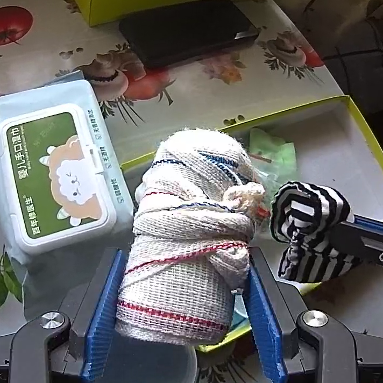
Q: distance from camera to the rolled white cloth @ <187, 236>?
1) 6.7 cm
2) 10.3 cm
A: 2) 10.3 cm
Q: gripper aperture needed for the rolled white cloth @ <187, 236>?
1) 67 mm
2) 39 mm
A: 2) 39 mm
